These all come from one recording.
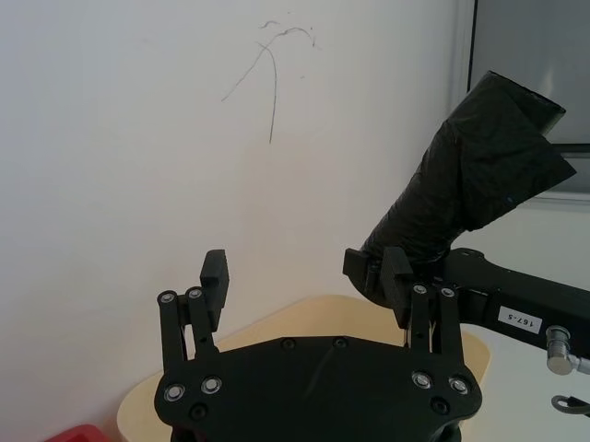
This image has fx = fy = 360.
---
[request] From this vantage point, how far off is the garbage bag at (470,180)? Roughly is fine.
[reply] 18 cm
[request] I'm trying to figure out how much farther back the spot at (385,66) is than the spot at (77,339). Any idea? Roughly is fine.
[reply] 32 cm
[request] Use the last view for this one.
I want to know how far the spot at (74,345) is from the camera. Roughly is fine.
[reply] 29 cm
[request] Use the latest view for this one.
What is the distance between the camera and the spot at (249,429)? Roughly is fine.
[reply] 10 cm
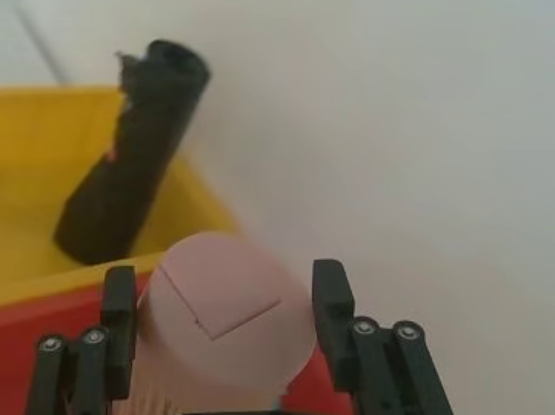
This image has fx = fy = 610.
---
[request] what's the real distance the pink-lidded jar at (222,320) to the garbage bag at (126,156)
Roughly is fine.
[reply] 22 cm
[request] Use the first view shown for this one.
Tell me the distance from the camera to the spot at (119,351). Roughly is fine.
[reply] 33 cm
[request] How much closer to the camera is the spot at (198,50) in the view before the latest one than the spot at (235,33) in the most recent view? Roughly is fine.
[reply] 6 cm
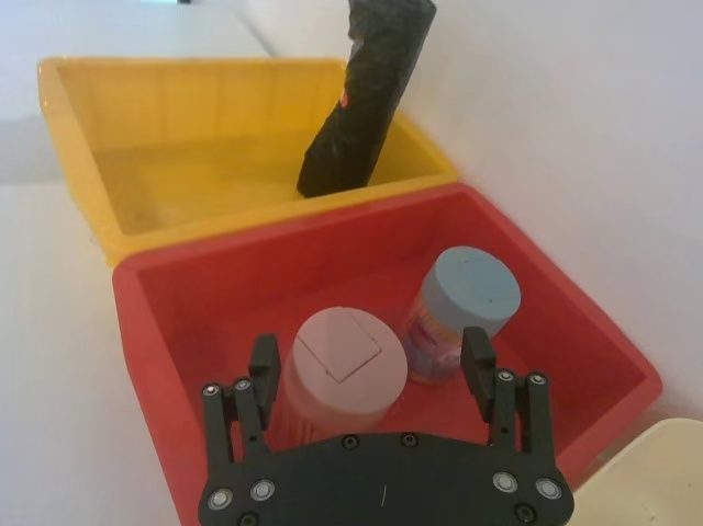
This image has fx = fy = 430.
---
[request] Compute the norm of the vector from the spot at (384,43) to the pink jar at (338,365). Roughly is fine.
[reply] 20 cm
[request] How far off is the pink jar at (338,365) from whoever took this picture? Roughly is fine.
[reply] 17 cm
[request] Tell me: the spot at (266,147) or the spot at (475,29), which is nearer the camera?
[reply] the spot at (475,29)
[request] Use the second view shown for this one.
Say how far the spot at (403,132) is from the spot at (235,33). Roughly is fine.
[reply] 14 cm
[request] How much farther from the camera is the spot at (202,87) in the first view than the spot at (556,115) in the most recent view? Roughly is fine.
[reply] 8 cm
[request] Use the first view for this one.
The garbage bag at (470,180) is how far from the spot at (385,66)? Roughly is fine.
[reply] 51 cm
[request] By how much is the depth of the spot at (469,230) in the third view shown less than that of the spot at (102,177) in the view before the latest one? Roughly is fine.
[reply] 7 cm
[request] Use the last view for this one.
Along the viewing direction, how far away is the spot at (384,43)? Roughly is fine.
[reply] 26 cm
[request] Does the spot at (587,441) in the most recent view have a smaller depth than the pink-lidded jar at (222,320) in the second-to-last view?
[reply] no
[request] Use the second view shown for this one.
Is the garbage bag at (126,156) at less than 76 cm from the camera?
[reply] yes
